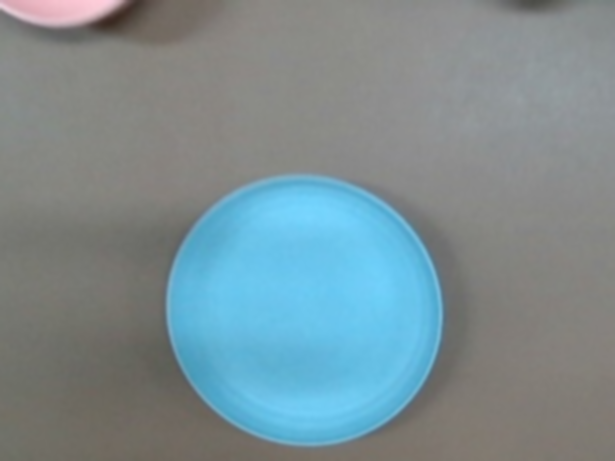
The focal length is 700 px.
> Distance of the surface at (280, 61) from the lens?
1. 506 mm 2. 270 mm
1
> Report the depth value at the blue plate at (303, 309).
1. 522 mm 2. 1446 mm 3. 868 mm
1
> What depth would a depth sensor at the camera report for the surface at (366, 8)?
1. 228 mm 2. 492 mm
2
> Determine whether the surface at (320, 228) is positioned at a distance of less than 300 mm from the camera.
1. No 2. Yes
1
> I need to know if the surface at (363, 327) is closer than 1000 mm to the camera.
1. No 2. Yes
2
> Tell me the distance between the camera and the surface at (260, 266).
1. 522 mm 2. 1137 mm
1
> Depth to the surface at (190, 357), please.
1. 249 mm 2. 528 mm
2
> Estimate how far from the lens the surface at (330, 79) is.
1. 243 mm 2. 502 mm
2
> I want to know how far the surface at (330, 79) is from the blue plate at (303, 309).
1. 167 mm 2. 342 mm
1
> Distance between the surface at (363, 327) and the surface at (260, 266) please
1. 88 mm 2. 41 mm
1
